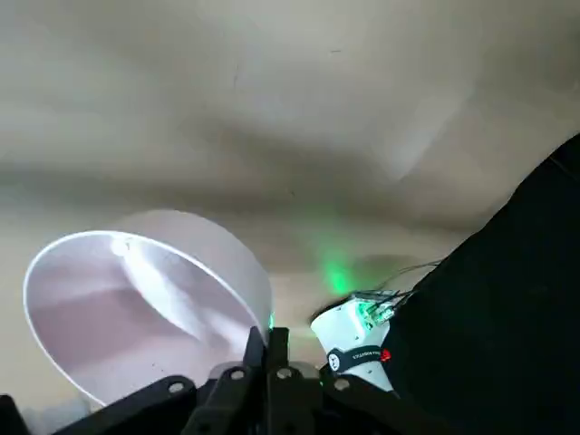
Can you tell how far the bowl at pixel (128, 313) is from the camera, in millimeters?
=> 216 millimetres
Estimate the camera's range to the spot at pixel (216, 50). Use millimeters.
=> 332 millimetres
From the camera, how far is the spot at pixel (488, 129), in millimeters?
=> 538 millimetres
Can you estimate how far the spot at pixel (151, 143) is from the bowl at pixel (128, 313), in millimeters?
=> 226 millimetres
